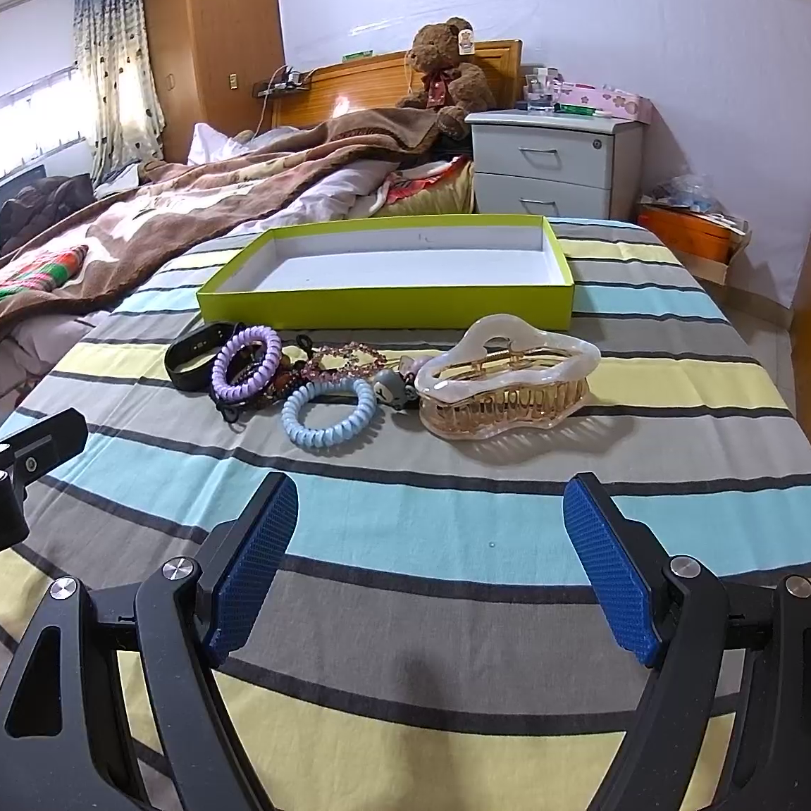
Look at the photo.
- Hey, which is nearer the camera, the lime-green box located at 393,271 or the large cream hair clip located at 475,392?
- The large cream hair clip
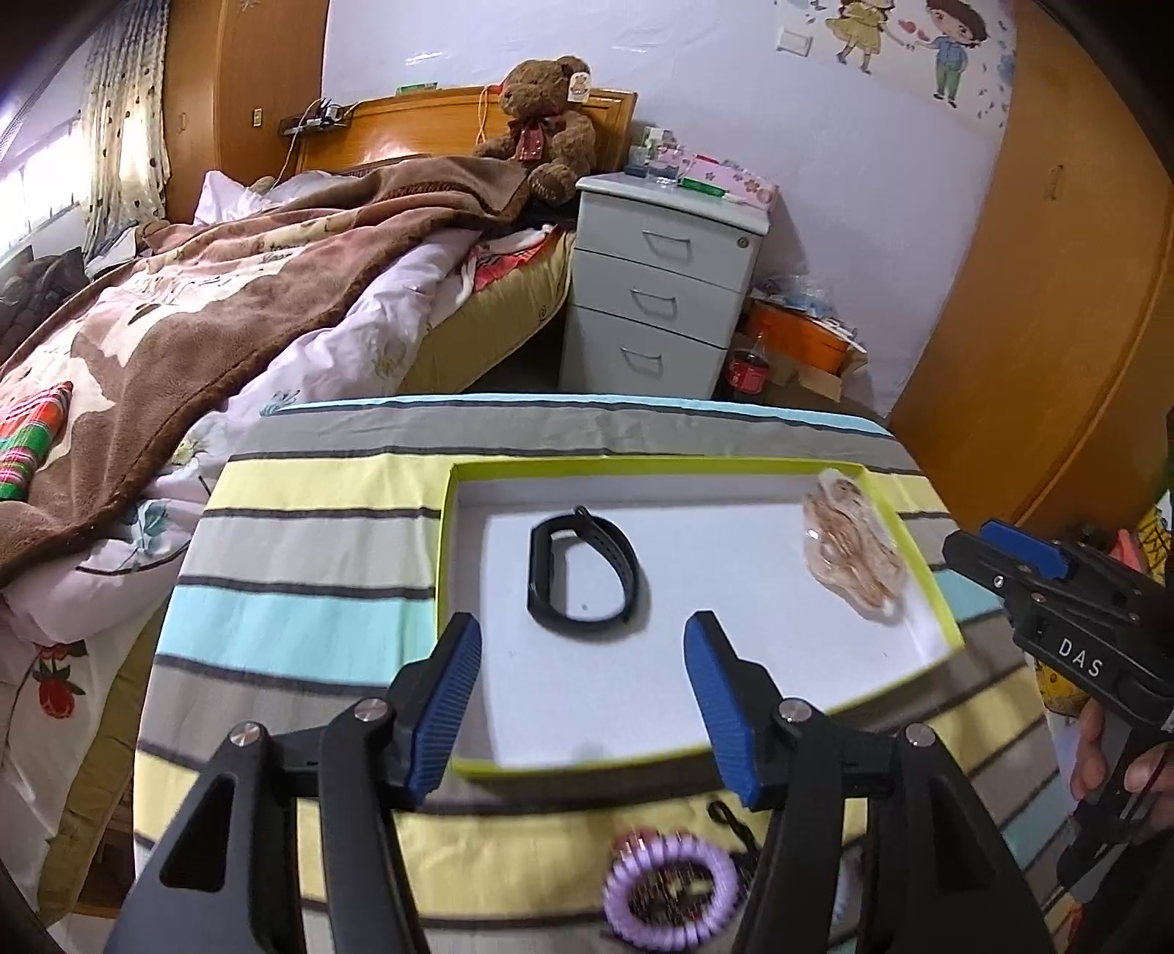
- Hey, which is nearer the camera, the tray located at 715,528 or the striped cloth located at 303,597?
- The striped cloth
